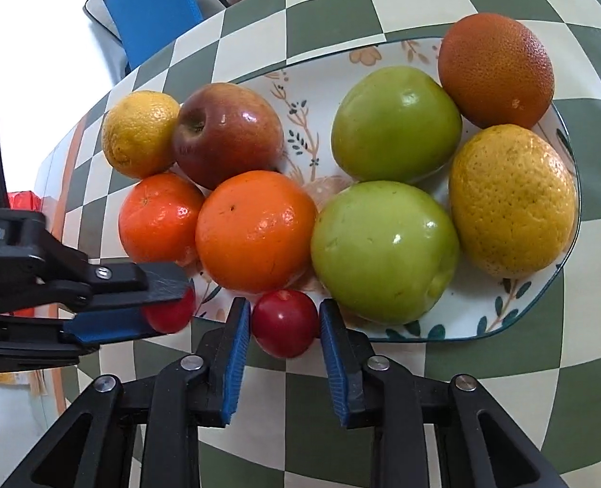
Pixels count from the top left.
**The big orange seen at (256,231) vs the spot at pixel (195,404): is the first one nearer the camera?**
No.

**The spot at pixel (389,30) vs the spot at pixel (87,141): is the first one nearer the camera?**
Yes.

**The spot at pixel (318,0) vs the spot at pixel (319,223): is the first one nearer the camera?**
No.

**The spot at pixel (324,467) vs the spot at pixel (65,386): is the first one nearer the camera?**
Yes.

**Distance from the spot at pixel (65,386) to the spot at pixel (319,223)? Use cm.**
It comes to 46.9 cm.

